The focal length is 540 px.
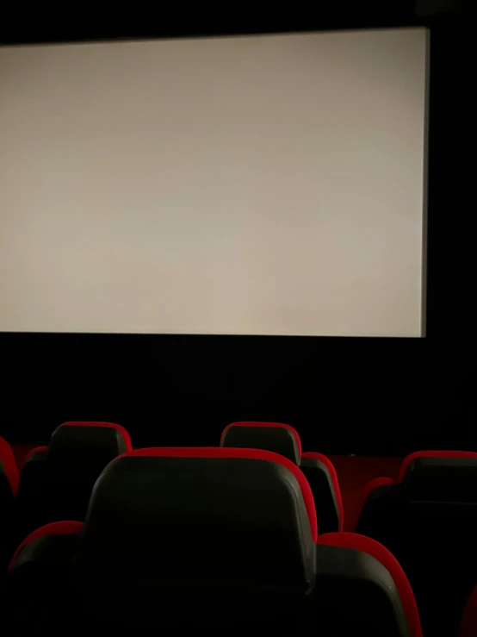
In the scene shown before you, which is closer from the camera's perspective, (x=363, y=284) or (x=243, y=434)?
(x=243, y=434)

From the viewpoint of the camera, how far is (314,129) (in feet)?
12.5

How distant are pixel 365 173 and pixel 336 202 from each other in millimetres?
276

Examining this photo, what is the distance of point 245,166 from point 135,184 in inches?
31.9

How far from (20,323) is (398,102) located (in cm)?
317

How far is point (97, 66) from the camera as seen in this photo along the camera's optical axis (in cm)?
395

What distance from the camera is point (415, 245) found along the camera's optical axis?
3775 mm

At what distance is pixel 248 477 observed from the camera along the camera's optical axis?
685 millimetres

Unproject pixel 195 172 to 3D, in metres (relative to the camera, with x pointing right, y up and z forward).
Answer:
(-0.31, 1.05, 3.91)

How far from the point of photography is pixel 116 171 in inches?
156

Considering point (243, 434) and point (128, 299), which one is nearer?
point (243, 434)

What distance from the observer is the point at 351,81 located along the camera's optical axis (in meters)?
3.77

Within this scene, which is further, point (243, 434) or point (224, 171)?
point (224, 171)

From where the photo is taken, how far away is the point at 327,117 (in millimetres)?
3811

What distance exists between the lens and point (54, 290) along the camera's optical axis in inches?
158

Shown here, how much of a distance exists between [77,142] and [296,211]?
1.69 metres

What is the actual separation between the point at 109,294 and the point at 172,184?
922 mm

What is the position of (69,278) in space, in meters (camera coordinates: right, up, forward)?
(-1.25, 0.29, 4.00)

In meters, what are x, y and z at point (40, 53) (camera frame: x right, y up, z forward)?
(-1.45, 1.94, 3.98)

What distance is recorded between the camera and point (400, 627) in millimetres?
693

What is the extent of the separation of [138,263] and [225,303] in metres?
0.70
